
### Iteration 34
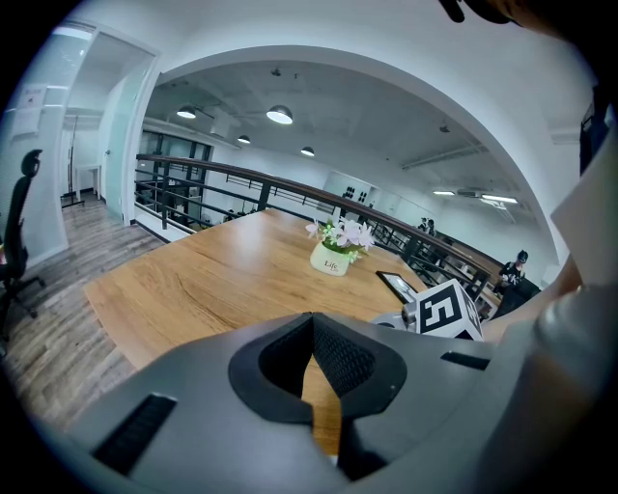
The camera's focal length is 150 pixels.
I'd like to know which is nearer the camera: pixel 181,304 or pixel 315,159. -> pixel 181,304

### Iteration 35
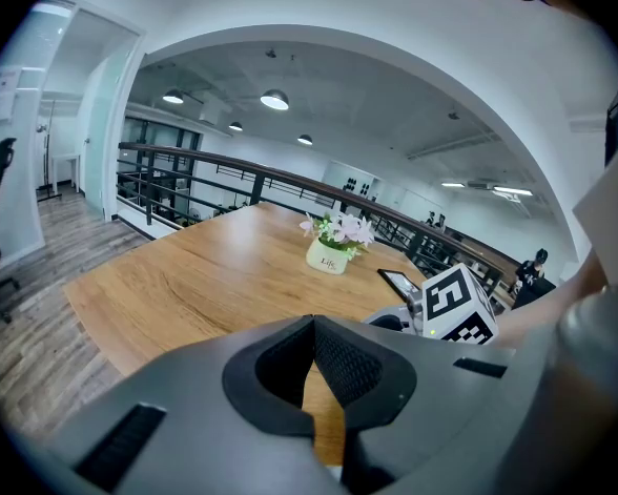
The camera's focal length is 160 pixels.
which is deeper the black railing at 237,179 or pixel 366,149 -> black railing at 237,179
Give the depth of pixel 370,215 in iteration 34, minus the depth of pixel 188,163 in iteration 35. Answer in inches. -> -147.7
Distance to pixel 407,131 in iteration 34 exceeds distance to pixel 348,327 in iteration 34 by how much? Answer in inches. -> 106.4
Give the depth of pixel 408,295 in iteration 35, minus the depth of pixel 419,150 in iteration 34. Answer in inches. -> -123.0
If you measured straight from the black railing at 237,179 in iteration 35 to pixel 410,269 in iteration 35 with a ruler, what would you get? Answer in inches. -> 273.5
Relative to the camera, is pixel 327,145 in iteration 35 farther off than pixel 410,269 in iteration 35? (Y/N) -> Y
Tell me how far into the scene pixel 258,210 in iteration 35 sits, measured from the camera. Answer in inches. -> 30.8
